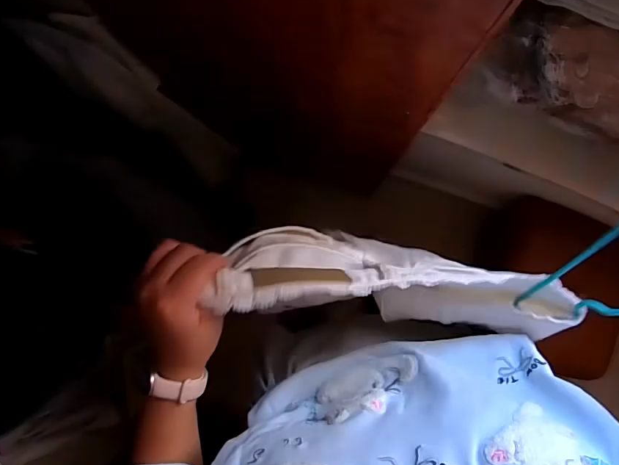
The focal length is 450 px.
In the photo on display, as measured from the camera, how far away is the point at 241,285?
0.32 meters

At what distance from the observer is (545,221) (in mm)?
1051

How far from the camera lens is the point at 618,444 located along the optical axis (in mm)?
215

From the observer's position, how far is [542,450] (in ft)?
0.69

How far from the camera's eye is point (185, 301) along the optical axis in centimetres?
30.7

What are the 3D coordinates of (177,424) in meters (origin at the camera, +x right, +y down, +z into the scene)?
(-0.111, 0.154, 0.333)

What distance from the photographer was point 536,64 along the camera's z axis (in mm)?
564

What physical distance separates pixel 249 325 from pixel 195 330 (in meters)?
0.30

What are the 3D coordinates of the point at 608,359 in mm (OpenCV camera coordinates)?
(806, 330, 983)

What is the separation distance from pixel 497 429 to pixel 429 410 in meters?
0.05

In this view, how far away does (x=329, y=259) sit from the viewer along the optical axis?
39.7 cm

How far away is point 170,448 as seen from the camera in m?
0.33

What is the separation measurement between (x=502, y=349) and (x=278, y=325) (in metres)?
0.33

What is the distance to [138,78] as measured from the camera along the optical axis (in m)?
0.59

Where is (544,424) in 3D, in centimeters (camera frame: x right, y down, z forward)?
(14.7, 11.9, 23.5)

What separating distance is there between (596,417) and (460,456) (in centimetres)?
11.2
